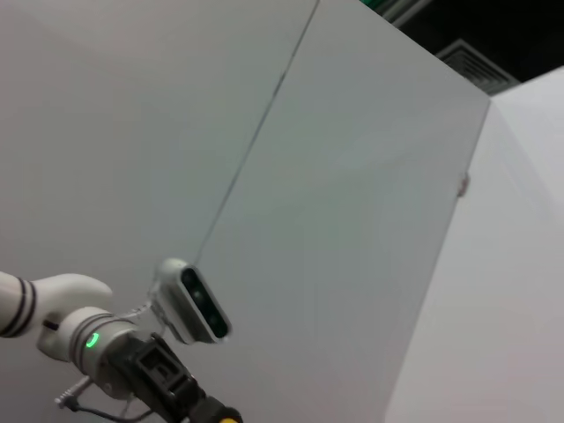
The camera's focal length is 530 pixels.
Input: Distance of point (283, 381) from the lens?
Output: Depth: 31.0 in.
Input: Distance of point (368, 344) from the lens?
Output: Depth: 34.3 in.
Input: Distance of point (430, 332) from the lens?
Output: Depth: 35.2 in.
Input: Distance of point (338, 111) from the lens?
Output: Depth: 35.2 in.
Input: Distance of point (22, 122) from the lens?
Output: Depth: 26.2 in.
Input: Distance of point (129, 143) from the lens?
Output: Depth: 28.4 in.
